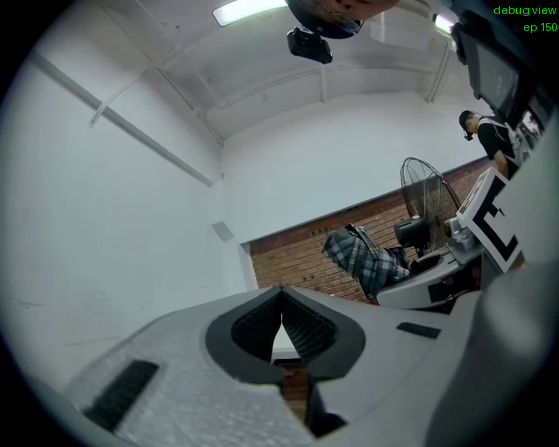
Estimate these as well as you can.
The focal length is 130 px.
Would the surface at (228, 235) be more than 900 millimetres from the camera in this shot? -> yes
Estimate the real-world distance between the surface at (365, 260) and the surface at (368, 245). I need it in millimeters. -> That's roughly 19 millimetres.
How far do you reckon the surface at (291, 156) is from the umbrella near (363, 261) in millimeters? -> It's about 1524 millimetres.
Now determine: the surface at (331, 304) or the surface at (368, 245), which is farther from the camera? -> It would be the surface at (368, 245).
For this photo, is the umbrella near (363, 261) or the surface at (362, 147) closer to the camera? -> Closer: the umbrella near (363, 261)
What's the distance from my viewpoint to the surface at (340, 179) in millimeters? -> I'd estimate 1211 millimetres.
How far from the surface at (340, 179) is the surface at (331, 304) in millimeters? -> Estimated: 1368 millimetres.
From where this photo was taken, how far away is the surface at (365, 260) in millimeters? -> About 139 millimetres from the camera.
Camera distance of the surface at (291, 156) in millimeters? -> Approximately 1424 millimetres.
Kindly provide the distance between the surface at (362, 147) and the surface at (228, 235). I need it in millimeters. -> Close to 1766 millimetres.
